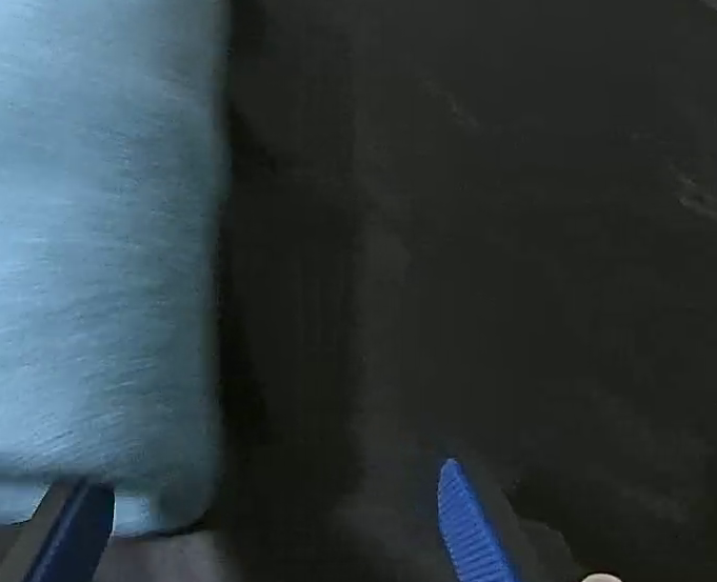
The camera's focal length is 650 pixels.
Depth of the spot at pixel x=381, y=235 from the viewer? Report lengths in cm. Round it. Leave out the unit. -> 17
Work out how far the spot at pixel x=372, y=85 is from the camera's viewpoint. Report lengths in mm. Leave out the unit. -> 201
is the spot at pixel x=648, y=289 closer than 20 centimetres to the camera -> yes
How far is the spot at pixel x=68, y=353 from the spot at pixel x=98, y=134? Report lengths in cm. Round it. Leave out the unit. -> 5
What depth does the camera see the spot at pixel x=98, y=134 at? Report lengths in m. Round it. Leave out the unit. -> 0.13
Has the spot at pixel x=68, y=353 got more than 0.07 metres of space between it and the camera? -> yes
